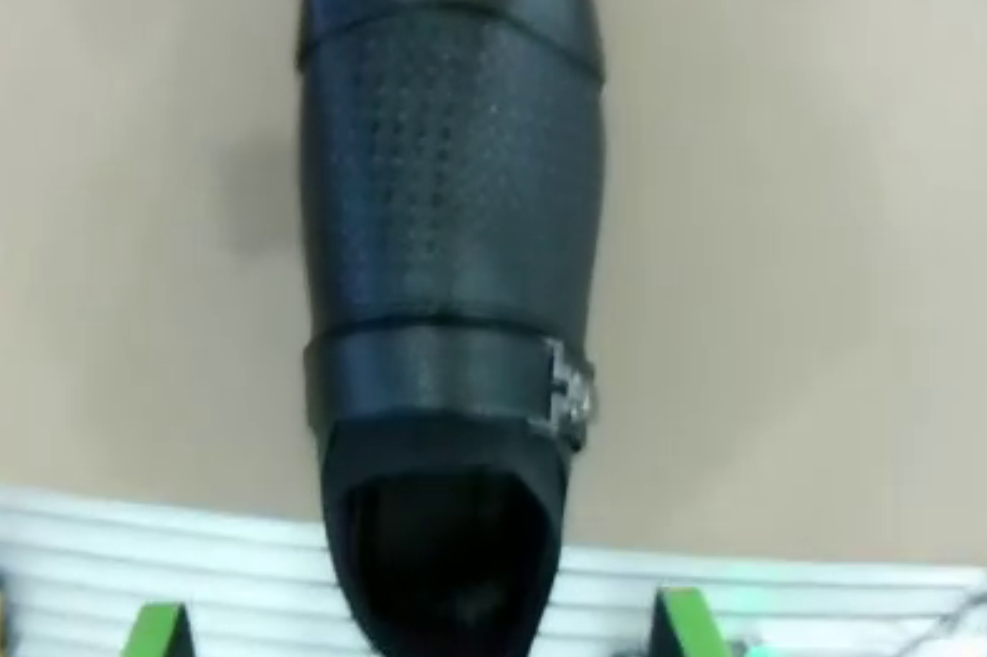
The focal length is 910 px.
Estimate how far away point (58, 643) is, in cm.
59.5
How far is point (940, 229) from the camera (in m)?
0.29
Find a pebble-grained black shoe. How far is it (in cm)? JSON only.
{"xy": [452, 151], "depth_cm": 21.6}
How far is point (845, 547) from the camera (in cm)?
37.1
